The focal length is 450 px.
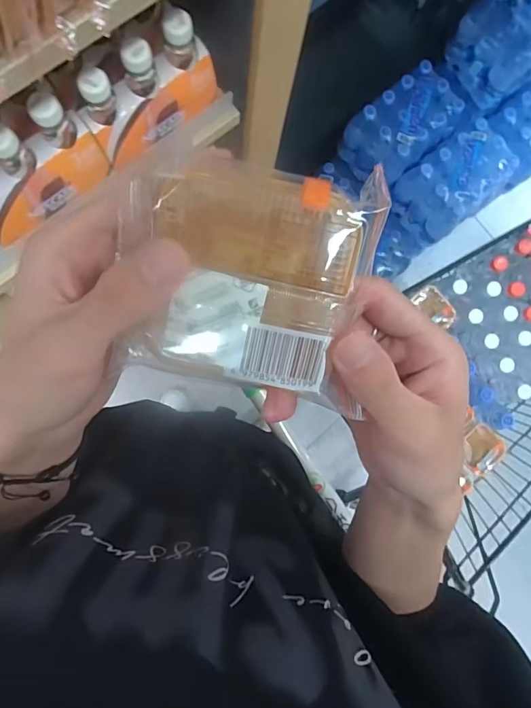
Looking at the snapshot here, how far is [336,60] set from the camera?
156.8cm

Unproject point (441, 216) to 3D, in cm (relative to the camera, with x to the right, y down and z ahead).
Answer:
(45.7, -35.7, 115.7)

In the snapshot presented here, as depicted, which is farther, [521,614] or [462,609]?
[521,614]

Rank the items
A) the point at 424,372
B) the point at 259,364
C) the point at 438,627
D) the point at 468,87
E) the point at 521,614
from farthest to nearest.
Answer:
the point at 521,614, the point at 468,87, the point at 438,627, the point at 424,372, the point at 259,364

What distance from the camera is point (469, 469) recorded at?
0.92 metres

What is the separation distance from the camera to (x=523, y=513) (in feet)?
2.55

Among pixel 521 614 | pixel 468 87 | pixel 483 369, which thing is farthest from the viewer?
pixel 521 614

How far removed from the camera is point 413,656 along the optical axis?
0.951ft

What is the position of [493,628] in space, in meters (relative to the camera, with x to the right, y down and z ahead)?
(0.168, 0.203, 0.330)

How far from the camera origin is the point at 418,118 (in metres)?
1.11

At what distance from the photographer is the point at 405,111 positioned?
1.10 m

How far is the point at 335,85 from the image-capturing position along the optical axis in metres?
1.62

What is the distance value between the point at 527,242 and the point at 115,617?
3.433ft

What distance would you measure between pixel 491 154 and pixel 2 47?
1.10 metres

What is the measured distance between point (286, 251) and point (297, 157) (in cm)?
181.8

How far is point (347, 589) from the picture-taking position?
0.33 metres

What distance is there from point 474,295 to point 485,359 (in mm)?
149

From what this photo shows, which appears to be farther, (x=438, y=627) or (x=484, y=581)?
(x=484, y=581)

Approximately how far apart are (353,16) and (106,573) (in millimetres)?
1775

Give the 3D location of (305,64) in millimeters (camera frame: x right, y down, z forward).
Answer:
(143, -1037, 1600)

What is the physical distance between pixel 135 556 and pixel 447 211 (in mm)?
1127

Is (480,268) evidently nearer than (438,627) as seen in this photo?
No

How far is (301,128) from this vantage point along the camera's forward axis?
1742mm
